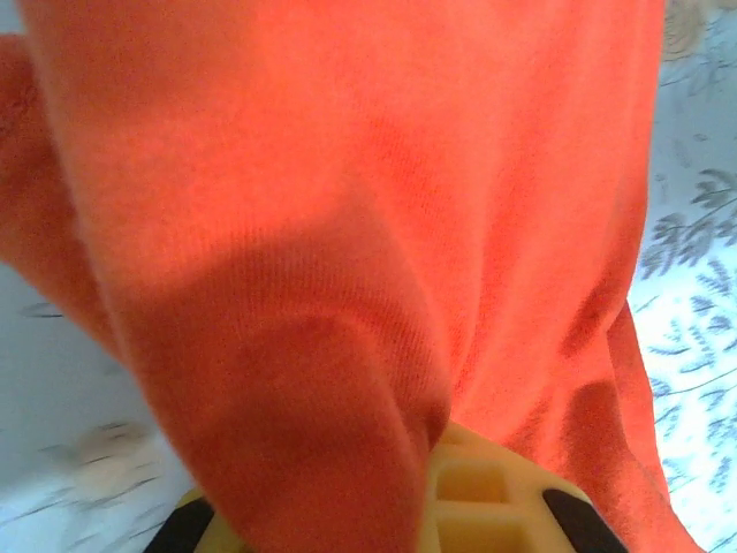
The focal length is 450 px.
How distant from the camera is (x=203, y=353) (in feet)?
0.20

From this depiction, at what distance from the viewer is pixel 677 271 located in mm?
181

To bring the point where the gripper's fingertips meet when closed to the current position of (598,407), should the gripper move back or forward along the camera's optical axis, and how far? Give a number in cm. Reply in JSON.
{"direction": "forward", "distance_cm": 5.1}

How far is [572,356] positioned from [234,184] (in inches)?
4.82

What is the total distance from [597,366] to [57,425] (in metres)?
0.15

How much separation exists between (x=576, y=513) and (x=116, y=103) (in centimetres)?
8.3

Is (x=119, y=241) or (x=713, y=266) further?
(x=713, y=266)

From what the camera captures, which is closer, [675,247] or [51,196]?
[51,196]

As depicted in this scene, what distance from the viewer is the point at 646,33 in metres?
0.16

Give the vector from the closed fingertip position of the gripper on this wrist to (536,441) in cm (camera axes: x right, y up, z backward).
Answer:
(4.9, -1.7, -4.5)

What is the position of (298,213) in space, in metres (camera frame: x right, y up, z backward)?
(-0.011, 0.010, -0.069)

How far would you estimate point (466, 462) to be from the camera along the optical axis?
0.07 metres

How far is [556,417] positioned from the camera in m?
0.14

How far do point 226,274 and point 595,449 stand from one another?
0.13m

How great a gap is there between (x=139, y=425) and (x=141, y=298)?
6.0 cm

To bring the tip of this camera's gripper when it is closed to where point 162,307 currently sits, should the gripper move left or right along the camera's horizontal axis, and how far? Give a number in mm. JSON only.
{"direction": "left", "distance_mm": 30}

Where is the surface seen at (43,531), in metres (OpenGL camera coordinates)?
(-0.073, -0.056, -0.098)

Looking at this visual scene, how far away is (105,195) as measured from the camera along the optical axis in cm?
6.1

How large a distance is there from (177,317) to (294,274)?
17 millimetres

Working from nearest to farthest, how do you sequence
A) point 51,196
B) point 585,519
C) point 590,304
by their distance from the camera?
1. point 585,519
2. point 51,196
3. point 590,304

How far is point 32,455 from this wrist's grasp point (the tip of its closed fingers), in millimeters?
76

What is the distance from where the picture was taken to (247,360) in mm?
61

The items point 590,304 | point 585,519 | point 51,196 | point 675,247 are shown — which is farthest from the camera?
point 675,247

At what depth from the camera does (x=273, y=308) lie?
0.06 metres

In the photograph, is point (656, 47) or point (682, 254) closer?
point (656, 47)

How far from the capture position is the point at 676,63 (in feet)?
0.57

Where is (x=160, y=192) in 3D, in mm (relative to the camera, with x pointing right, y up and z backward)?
(-29, 12, -61)
